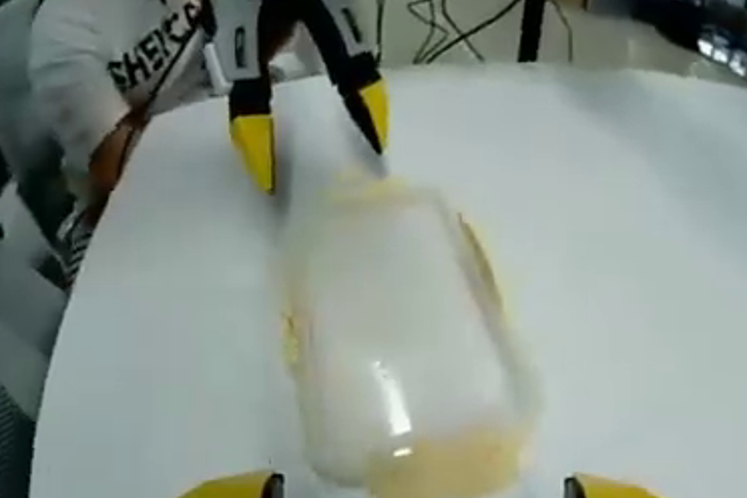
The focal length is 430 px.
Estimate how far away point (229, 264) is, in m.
0.252
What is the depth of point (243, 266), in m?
0.251
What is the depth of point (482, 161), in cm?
31.9
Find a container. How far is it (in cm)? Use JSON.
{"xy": [398, 338], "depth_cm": 21.7}
